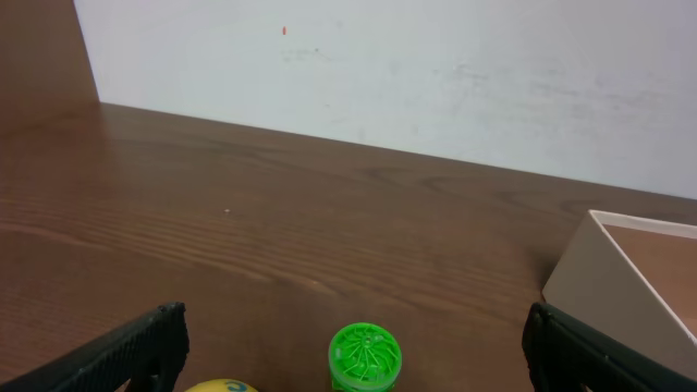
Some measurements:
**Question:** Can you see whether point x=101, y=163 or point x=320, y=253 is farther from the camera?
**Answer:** point x=101, y=163

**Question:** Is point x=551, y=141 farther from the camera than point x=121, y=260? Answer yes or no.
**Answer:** Yes.

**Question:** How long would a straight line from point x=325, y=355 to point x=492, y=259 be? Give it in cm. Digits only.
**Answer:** 22.2

